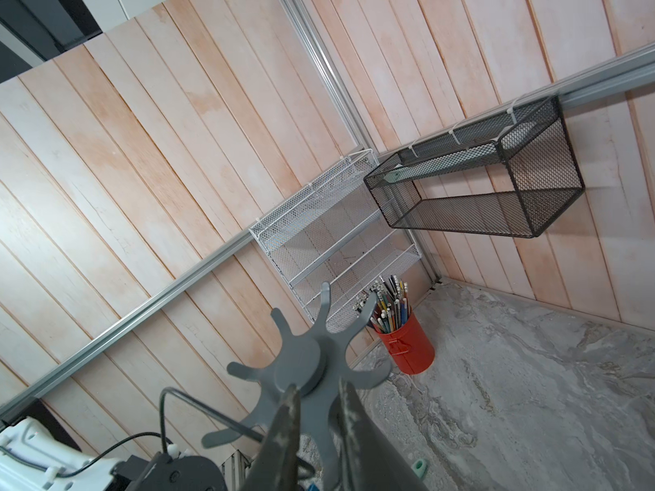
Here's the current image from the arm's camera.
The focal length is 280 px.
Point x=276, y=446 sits 67 mm from the camera.
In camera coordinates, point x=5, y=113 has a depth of 516 mm.
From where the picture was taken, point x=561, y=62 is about 365 mm away.
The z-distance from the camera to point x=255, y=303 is 699 mm.
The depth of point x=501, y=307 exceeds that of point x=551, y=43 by 262 mm.
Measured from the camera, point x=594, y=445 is 369 mm away.
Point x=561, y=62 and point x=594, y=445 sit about 469 mm from each other.
